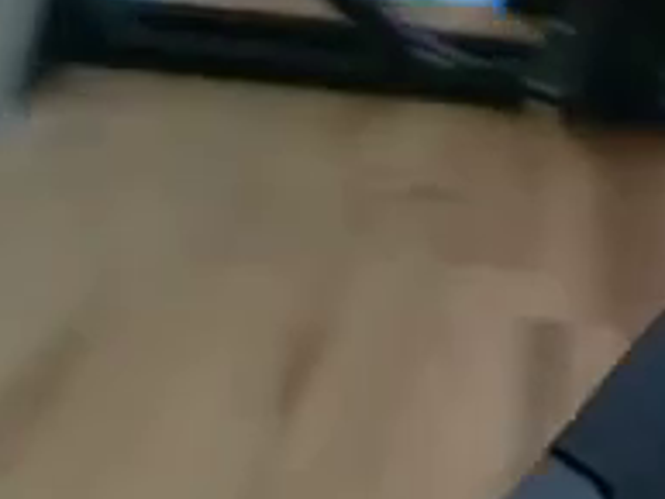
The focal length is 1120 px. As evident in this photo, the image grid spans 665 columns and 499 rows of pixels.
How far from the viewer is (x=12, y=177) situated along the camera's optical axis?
0.645m

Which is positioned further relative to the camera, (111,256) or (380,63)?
(380,63)

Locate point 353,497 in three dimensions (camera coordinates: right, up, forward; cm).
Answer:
(1.0, -9.2, 43.8)

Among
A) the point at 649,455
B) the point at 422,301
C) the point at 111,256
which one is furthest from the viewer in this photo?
the point at 111,256

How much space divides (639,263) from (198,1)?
1.314 ft

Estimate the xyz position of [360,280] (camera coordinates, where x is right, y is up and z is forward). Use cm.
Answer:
(1.5, -1.5, 55.6)

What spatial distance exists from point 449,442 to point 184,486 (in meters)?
0.100

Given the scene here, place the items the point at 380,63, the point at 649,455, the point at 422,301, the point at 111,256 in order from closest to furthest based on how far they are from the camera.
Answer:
1. the point at 649,455
2. the point at 422,301
3. the point at 111,256
4. the point at 380,63

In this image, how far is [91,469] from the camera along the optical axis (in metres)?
0.458

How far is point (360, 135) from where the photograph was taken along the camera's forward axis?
26.66 inches

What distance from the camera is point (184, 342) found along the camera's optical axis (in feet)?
1.708

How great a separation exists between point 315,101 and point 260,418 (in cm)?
28.8

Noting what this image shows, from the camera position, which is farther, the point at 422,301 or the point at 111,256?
the point at 111,256

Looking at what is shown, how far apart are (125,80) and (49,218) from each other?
16.1 cm

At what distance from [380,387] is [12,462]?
0.457ft

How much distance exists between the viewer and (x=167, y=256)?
0.578 meters

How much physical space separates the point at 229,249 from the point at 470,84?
211mm

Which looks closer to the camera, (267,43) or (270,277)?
(270,277)

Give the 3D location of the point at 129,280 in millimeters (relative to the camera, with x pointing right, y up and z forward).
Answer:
(-89, -13, 559)

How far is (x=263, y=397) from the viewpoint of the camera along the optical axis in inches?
19.19

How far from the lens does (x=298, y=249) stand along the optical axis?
57.7cm

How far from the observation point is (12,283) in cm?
56.0

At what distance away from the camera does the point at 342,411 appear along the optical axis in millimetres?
476
